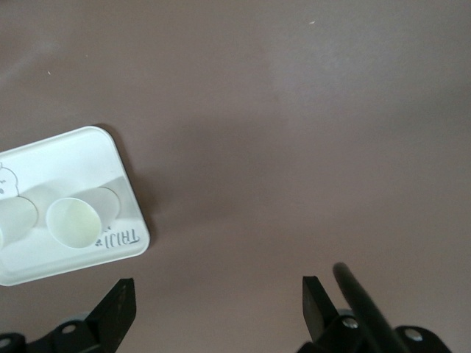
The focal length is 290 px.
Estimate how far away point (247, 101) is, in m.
0.412
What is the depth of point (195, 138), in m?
0.430
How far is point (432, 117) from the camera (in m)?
0.403
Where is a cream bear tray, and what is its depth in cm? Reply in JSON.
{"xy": [77, 161], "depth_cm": 44.5}
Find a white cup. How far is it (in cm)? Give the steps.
Pixel: (71, 228)
Opposite edges: (77, 194), (92, 244)
Size in pixels = √((92 - 77)² + (244 - 194)²) = 52 px
Physical size ≈ 7.2 cm
Depth = focal length × physical size / size in pixels = 290 × 7.2 / 52 = 40.2 cm
